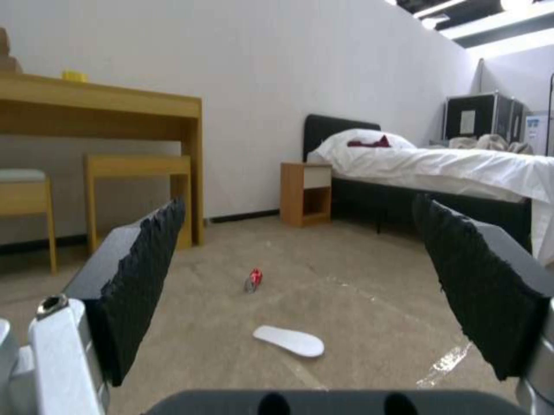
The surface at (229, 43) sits 2.49 meters from the camera.
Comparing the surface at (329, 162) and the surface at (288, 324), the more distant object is the surface at (329, 162).
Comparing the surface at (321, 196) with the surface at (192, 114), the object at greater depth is the surface at (321, 196).
